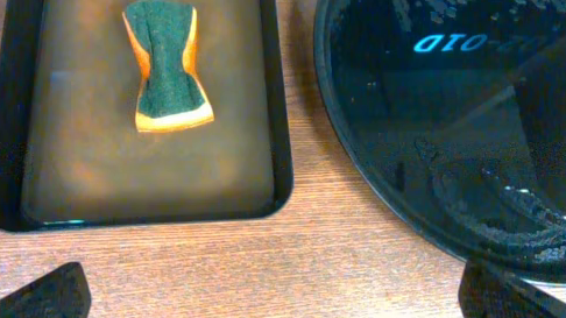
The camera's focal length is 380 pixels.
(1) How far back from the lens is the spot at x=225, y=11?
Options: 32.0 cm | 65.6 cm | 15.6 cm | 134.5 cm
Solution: 32.0 cm
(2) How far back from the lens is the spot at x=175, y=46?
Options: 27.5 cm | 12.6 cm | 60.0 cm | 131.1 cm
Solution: 27.5 cm
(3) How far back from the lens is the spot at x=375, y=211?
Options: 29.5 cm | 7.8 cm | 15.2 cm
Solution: 29.5 cm
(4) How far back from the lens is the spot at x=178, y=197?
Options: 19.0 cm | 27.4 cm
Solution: 27.4 cm
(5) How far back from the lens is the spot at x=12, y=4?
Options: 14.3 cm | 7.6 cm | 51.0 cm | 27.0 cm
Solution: 27.0 cm
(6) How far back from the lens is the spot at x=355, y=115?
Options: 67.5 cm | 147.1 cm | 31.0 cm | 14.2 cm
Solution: 31.0 cm
